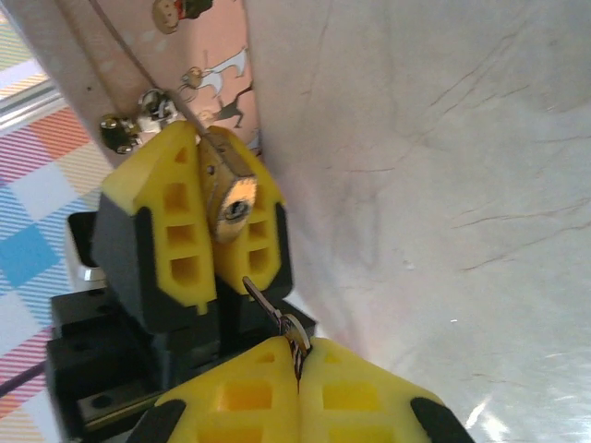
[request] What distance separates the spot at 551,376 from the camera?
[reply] Approx. 13.9 cm.
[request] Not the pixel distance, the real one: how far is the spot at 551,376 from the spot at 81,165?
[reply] Approx. 78.3 cm.
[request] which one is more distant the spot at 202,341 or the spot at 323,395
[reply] The spot at 202,341.
